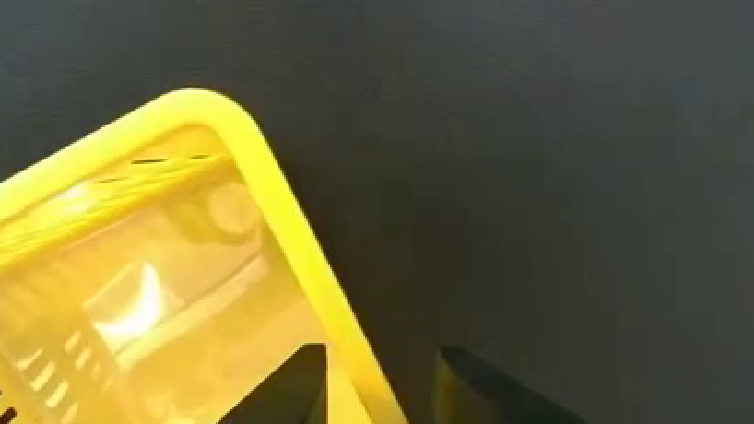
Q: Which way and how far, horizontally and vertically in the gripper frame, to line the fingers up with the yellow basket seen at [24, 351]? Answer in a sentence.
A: To center the yellow basket seen at [24, 351] on the tool axis, the gripper moves 97 mm to the left and 26 mm down.
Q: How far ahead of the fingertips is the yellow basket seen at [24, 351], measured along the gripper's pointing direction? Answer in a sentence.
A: Along where the gripper points, the separation between its tips and the yellow basket is 54 mm.
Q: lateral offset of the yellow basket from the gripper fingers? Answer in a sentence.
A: The horizontal offset in the image from the tool tip to the yellow basket is 97 mm to the left.
